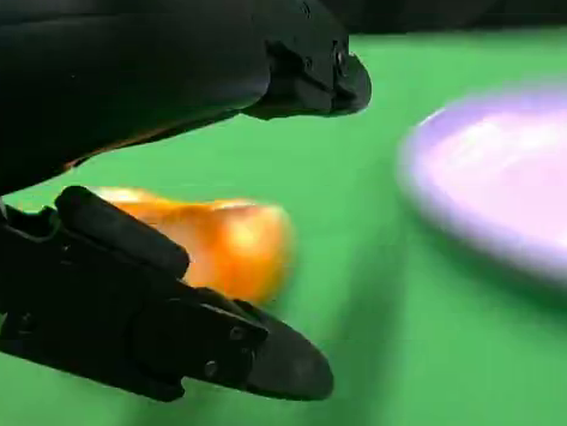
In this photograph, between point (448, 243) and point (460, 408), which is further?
point (448, 243)

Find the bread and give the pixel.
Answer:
(211, 244)

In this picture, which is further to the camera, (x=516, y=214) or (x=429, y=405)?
(x=516, y=214)

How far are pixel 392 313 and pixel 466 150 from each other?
0.483 ft

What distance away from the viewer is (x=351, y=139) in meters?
0.320

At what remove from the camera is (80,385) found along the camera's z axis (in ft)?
0.560

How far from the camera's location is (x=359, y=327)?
0.188 metres

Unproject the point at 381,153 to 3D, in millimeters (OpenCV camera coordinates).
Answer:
(63, -38, 304)

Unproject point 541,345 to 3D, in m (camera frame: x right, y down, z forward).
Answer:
(0.097, 0.050, 0.176)

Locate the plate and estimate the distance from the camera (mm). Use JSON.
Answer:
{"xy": [548, 190], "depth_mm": 257}

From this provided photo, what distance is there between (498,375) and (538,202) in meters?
0.119

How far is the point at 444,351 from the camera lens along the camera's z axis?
176 millimetres

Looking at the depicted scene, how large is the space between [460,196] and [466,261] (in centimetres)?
5.0

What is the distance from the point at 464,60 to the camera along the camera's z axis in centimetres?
44.3

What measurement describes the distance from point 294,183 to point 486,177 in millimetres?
109

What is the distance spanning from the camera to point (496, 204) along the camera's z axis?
0.811 ft

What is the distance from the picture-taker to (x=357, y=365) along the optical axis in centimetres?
17.2

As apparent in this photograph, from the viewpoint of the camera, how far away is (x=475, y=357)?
6.82 inches

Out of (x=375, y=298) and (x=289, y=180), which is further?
(x=289, y=180)
